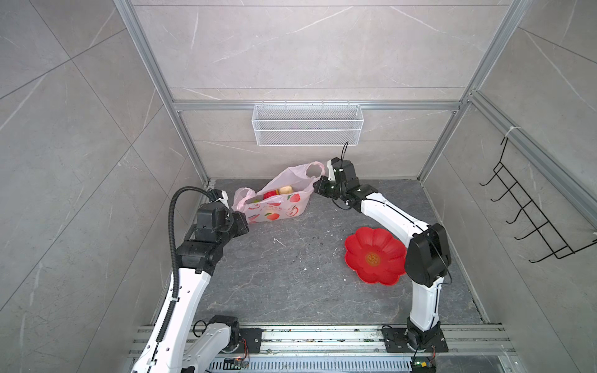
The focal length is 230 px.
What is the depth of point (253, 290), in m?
0.861
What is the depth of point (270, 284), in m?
0.873
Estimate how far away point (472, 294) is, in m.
0.899
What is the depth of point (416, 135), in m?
1.065
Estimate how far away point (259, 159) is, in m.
1.174
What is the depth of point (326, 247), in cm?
97.2
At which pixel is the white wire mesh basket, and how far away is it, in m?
(320, 128), 0.958 m
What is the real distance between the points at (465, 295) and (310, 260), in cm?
59.3
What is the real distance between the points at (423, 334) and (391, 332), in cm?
15.5
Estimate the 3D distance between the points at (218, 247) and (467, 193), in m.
0.990
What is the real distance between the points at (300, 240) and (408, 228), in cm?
53.9
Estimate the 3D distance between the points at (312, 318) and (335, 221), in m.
0.428
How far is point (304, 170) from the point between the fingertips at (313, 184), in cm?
8.1
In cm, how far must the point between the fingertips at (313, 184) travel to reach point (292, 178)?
11.7
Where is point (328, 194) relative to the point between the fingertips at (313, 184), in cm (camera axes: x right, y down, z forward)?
4.9, 3.9, -10.5
